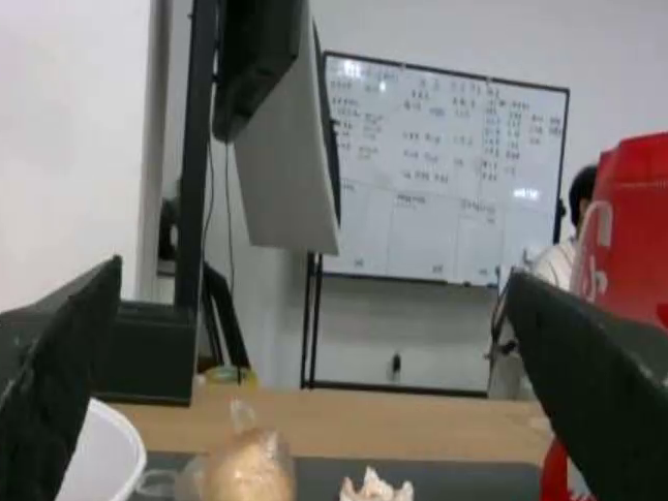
what is distance of the surface at (454, 370) to the camera
No need to be exact.
Answer: About 3.5 m
What's the distance to the surface at (597, 464) from the camera position? No need to be exact.
Answer: About 0.1 m
Does the surface at (449, 213) lie beyond 2 m of the camera? Yes or no?
Answer: Yes
depth from camera for the surface at (299, 453)
No need to be exact.
Answer: About 0.6 m
